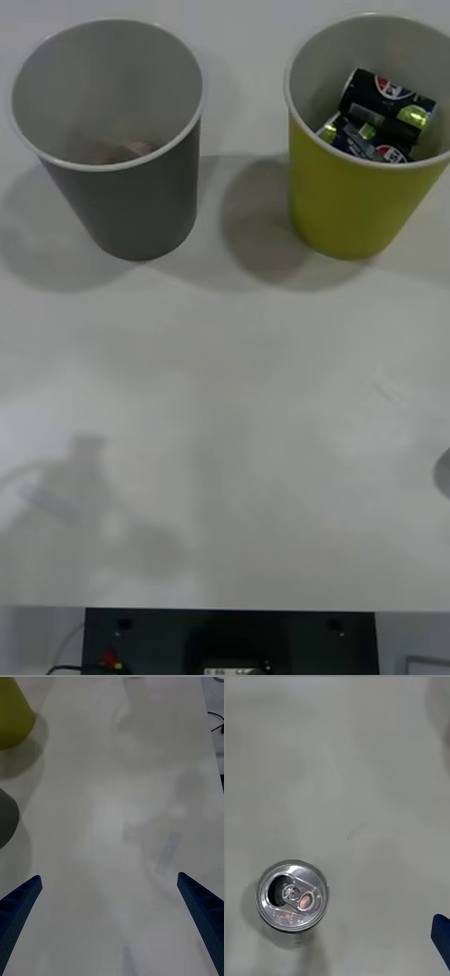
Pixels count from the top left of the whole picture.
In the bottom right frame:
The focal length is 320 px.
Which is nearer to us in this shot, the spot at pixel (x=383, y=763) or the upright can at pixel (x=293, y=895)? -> the upright can at pixel (x=293, y=895)
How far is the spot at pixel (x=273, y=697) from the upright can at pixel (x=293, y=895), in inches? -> approx. 12.9 inches
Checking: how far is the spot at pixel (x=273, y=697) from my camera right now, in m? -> approx. 0.448 meters
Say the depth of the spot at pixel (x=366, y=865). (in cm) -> approx. 35.3 centimeters
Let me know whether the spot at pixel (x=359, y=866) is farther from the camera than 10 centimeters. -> yes
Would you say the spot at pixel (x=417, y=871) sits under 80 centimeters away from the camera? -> yes
